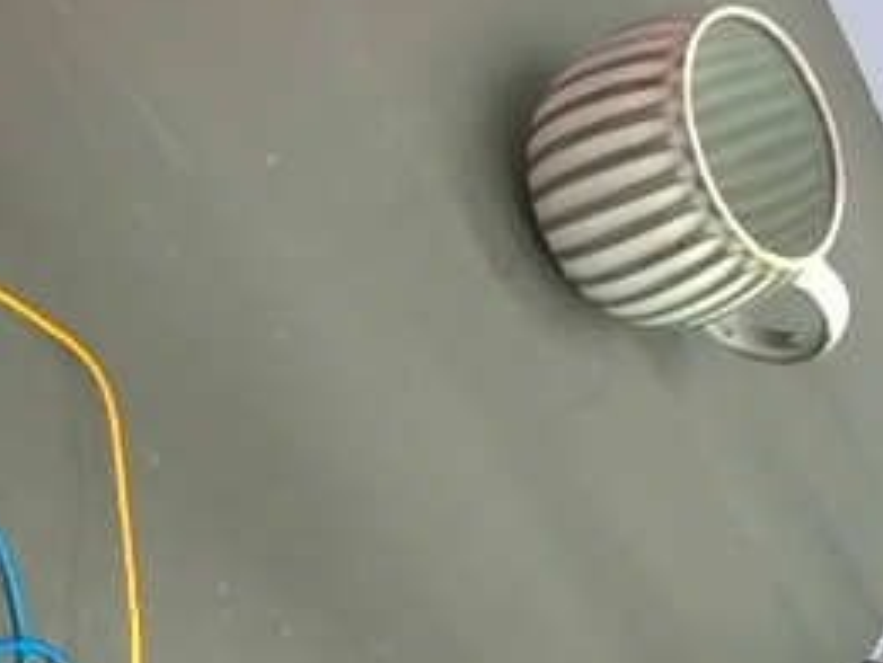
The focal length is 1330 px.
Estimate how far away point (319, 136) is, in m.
0.398
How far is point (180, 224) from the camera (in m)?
0.360
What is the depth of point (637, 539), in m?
0.470
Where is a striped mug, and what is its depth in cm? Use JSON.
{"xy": [681, 147], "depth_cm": 39.8}
